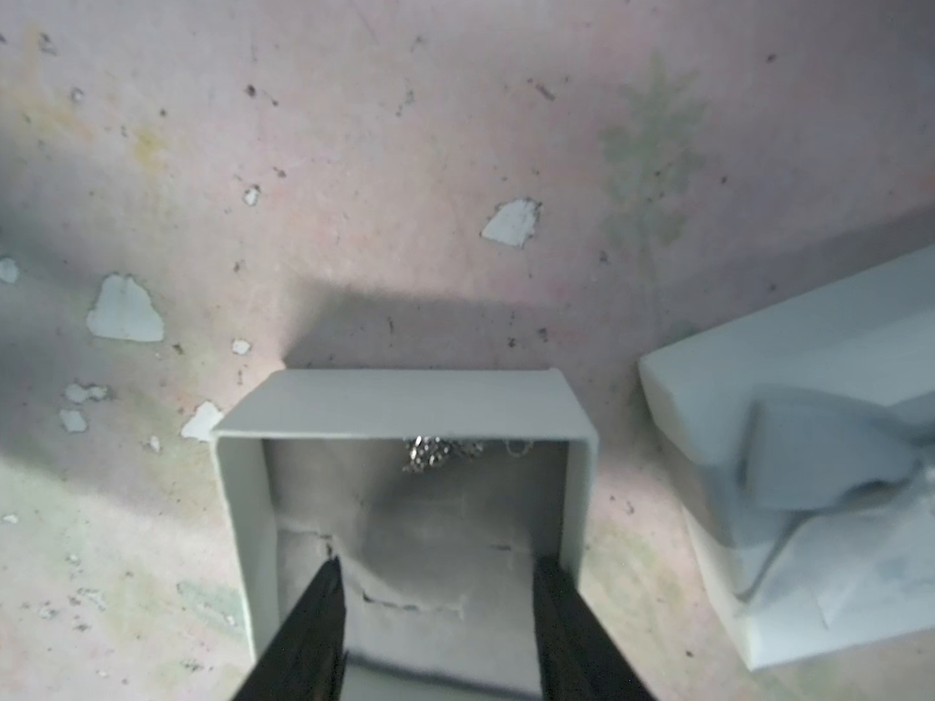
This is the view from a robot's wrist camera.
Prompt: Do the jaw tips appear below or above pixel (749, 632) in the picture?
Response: Above.

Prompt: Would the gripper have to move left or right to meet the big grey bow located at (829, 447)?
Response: Right.

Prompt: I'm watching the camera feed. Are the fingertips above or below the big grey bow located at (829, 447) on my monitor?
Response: Below.

